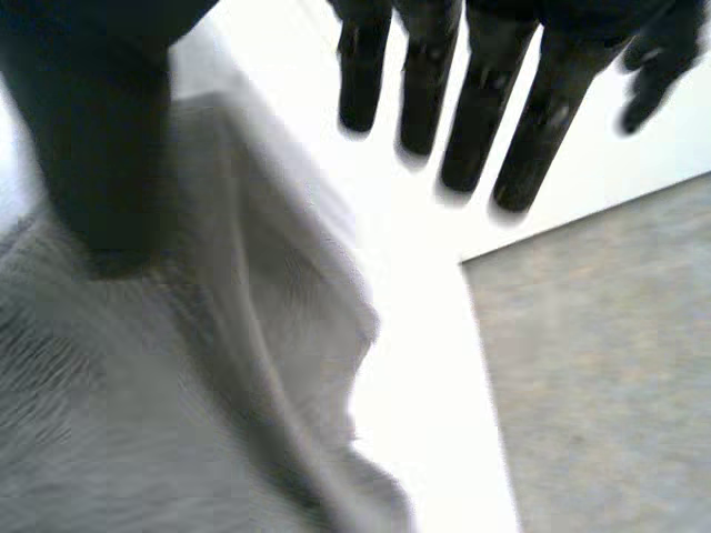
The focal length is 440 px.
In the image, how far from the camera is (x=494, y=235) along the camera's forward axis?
803 millimetres

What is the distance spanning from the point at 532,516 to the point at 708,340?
323 mm

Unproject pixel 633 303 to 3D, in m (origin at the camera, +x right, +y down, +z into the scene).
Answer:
(0.416, 0.060, 0.640)

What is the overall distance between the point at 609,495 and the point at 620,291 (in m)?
0.292

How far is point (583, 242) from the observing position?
2.436ft

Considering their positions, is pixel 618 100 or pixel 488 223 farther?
pixel 488 223

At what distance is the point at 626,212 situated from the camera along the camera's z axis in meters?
0.735

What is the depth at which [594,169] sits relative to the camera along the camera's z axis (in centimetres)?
70.1

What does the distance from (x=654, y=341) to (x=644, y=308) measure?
0.054 meters

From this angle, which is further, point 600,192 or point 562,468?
point 600,192

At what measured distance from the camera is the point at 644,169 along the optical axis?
0.696m

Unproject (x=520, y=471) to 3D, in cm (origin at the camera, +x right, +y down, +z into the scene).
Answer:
(22.8, 28.2, 58.7)

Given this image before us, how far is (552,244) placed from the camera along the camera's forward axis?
2.534 ft

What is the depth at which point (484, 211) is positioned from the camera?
76.7 cm

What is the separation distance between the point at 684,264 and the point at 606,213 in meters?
0.156

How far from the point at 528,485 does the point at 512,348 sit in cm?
20.3

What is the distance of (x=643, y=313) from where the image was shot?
62.5cm

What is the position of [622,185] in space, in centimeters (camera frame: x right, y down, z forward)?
(44.9, -12.7, 71.9)

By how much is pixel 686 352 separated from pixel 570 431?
18.2 cm

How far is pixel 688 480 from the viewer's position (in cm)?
49.6
